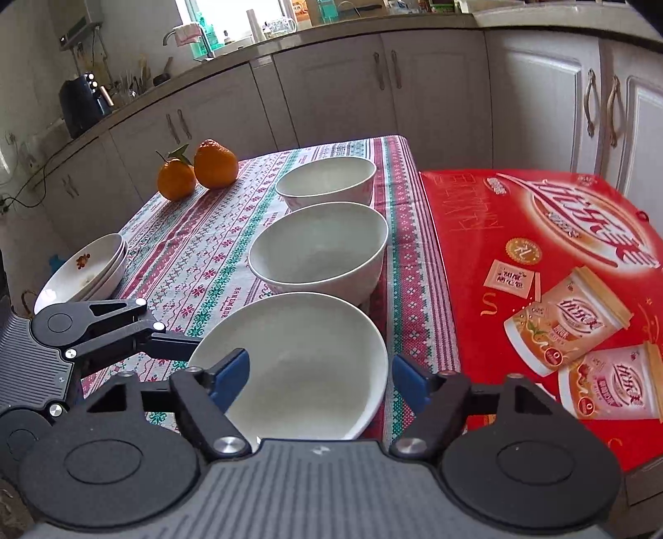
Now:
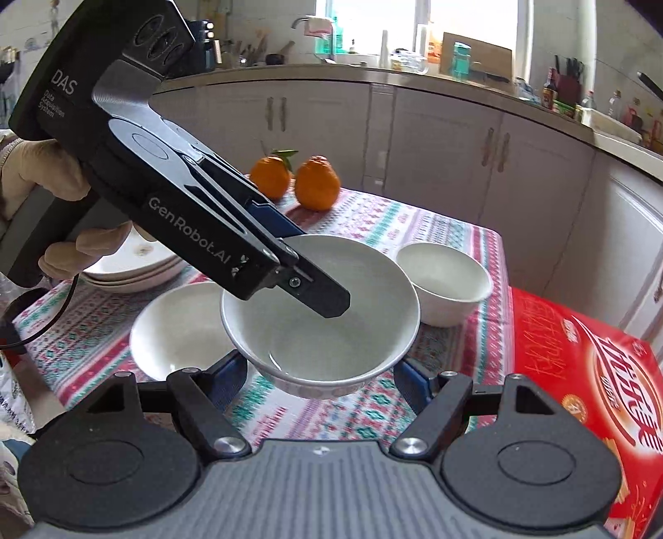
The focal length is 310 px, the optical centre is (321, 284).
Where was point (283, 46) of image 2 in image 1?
[164, 64]
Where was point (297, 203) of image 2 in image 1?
[206, 189]
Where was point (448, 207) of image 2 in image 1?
hidden
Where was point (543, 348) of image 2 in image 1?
[467, 209]
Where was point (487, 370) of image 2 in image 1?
[402, 243]
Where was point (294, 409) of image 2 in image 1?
hidden
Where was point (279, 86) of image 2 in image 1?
[171, 101]
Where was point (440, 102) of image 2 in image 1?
[318, 50]
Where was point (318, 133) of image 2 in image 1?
[221, 127]
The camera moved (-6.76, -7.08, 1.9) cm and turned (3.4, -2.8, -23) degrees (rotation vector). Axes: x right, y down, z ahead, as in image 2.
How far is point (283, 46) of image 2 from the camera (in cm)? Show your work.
Same point in image 1: (164, 64)
Lens distortion: too large to triangulate
Estimated depth: about 131.7 cm
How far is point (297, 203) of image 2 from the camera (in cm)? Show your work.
Same point in image 1: (206, 189)
Lens distortion: too large to triangulate
Estimated depth: about 55.1 cm
